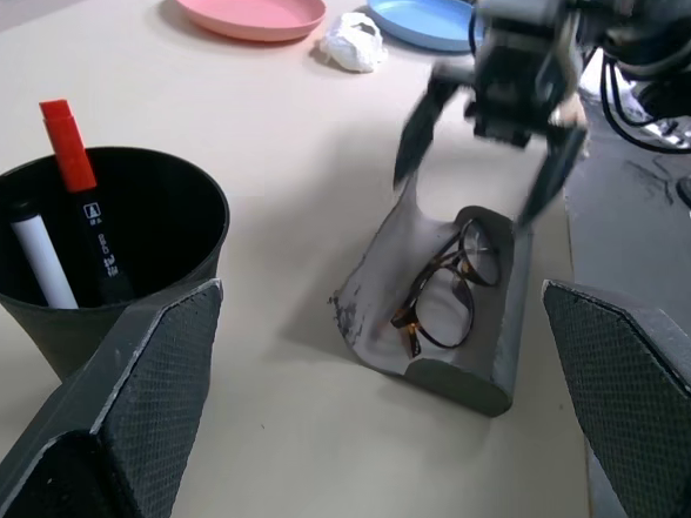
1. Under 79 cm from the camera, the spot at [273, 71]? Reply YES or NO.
YES.
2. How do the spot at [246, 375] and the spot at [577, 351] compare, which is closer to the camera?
spot at [577, 351]
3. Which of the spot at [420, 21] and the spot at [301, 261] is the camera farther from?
spot at [420, 21]
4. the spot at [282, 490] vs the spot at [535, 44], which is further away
spot at [535, 44]
